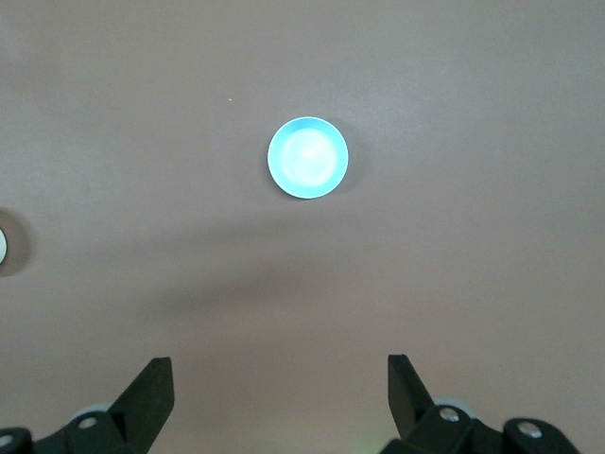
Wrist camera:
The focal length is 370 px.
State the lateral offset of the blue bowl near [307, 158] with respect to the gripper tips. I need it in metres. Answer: Right by 0.019 metres.
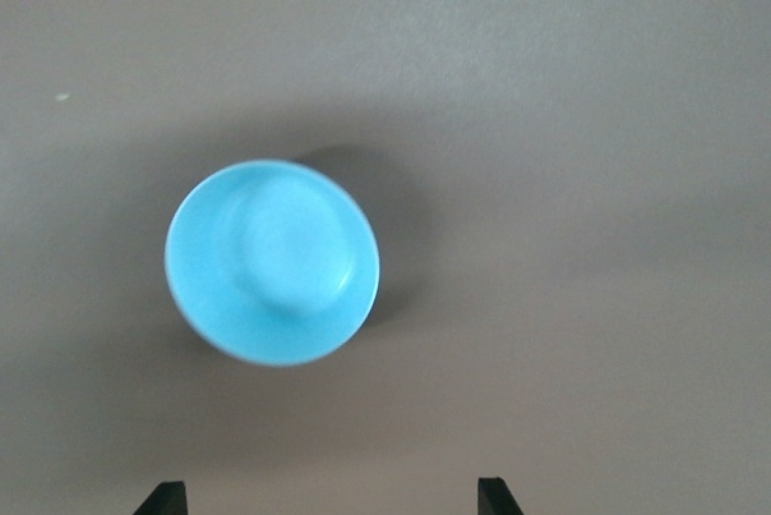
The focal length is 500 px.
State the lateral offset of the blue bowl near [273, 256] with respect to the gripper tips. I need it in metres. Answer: Left by 0.047 metres.
